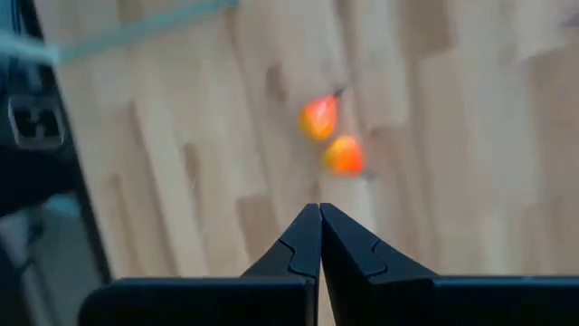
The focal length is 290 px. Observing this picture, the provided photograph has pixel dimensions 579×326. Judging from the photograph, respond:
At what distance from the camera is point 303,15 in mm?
253

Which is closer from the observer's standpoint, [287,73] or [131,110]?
[287,73]

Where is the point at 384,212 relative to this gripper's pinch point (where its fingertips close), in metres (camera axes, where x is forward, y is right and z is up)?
(0.152, 0.069, -0.026)

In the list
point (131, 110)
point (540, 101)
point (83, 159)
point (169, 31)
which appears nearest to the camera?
point (540, 101)

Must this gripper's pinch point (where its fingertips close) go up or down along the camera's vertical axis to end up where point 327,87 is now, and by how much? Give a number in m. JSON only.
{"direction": "up", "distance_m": 0.085}

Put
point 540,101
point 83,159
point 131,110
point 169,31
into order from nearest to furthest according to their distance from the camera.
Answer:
point 540,101, point 169,31, point 131,110, point 83,159

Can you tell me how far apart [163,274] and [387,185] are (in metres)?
0.264

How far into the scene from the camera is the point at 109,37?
303mm

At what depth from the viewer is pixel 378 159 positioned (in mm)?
256

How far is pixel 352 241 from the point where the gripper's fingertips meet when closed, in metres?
0.036

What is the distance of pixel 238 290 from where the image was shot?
3.4 cm

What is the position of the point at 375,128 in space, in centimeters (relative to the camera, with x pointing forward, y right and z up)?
(25.3, 7.0, 3.0)

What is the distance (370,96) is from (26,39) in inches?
13.45

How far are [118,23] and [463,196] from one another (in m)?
0.370

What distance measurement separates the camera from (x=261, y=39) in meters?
0.265

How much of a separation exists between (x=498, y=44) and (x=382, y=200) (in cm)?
15.1

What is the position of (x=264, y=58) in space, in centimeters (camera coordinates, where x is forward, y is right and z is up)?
(26.7, -2.8, 9.5)

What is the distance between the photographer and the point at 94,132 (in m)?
0.325

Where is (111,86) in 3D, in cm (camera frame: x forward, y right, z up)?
(31.1, -19.6, 8.2)

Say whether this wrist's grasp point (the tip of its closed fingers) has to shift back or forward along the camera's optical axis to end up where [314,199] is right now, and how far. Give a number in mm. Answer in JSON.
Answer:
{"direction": "forward", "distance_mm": 166}

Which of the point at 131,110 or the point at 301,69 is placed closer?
the point at 301,69

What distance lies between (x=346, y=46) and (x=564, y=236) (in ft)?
0.761

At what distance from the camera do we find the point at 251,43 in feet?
0.879

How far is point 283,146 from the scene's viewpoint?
0.903 feet

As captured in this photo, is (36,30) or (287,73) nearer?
(287,73)

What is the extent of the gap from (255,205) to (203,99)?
0.381ft

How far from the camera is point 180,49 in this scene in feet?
0.937
